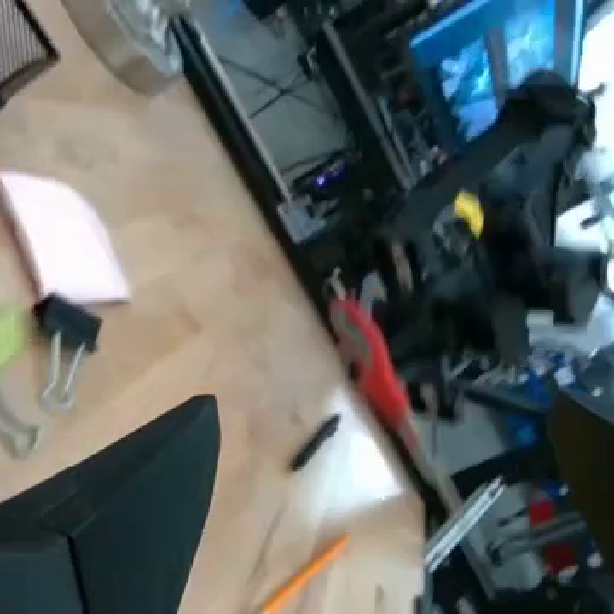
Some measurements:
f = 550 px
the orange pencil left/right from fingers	left 1.3 centimetres
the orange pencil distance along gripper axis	24.6 centimetres
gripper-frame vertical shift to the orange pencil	down 27.2 centimetres
